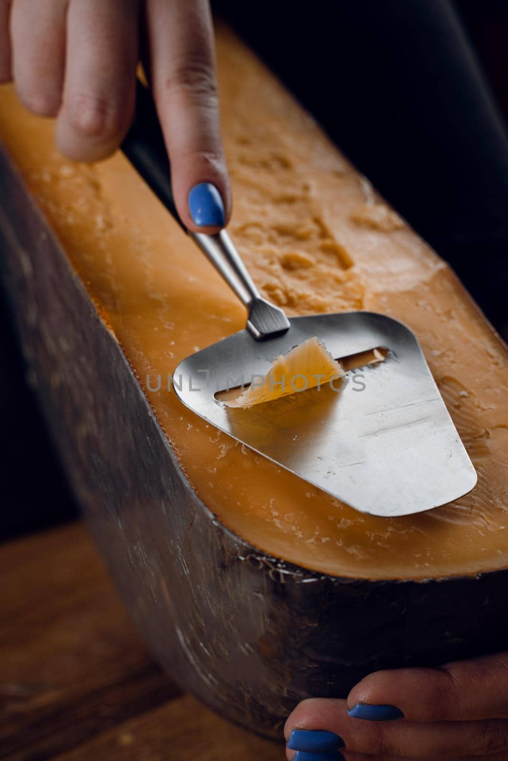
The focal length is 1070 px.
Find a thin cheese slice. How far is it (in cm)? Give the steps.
Pixel: (291, 375)
Edge pixels: (227, 405), (331, 356)
Span in the image = sqrt((331 - 227)^2 + (405 - 356)^2) = 115 px
Real span ≈ 3.0 cm
Distance from the camera = focal length * real span / span in the image = 1070 * 3.0 / 115 = 27.9 cm
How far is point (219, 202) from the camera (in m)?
0.311
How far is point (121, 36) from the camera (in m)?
0.320
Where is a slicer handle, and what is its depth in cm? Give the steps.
Pixel: (213, 246)
Edge pixels: (137, 82), (272, 335)
Span in the image = sqrt((272 - 137)^2 + (335 - 82)^2) = 287 px
Real span ≈ 8.7 cm
Distance from the camera = focal length * real span / span in the image = 1070 * 8.7 / 287 = 32.4 cm
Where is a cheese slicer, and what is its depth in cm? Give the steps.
Pixel: (323, 423)
Edge pixels: (122, 146), (435, 505)
Span in the image = sqrt((435 - 122)^2 + (505 - 146)^2) = 476 px
Real span ≈ 12.4 cm
Distance from the camera = focal length * real span / span in the image = 1070 * 12.4 / 476 = 27.9 cm
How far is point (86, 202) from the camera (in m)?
0.355
